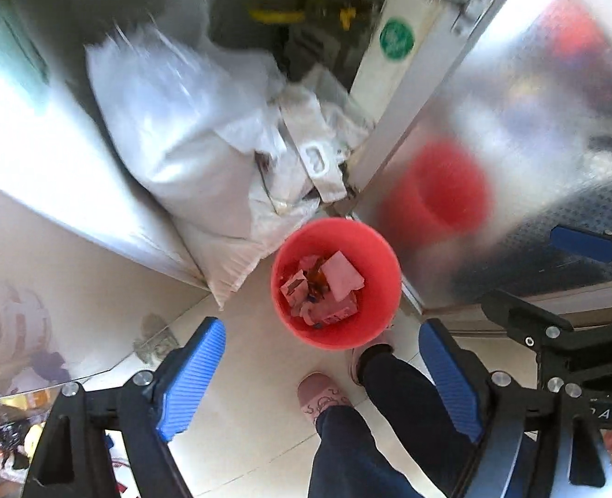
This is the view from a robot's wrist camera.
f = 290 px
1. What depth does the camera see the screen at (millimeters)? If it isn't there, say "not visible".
not visible
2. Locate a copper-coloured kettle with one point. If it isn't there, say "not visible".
not visible
